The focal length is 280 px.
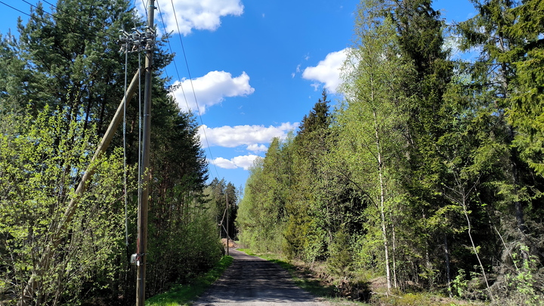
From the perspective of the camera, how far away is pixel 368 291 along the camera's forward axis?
12641mm

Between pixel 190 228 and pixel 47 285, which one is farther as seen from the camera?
pixel 190 228

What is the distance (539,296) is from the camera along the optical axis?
24.2ft

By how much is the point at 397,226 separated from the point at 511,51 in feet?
26.3

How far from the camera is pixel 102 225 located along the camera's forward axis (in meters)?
7.36

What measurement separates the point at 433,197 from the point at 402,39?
814cm

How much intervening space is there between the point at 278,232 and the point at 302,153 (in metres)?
12.9

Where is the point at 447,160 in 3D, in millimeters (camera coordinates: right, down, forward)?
(7836, 337, 12656)

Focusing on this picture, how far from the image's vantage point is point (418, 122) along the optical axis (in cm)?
1416

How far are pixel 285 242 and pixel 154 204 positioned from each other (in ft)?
50.1

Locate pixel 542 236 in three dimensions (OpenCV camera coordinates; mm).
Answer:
(10948, 3390, 11469)

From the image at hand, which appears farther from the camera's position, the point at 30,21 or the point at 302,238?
the point at 302,238

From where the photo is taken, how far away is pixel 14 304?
284 inches

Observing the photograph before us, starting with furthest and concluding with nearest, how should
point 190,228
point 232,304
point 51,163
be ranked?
point 190,228 → point 232,304 → point 51,163

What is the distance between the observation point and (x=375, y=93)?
40.9ft

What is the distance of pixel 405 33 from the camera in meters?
15.0

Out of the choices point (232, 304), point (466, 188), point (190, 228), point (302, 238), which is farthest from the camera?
point (302, 238)

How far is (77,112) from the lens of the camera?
11641 mm

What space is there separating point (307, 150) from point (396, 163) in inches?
411

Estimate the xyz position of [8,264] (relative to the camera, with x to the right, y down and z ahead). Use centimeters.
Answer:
(-597, 253, 643)

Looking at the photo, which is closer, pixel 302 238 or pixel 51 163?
pixel 51 163

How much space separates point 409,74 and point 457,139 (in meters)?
3.93

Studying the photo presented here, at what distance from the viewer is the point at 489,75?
12.5 metres
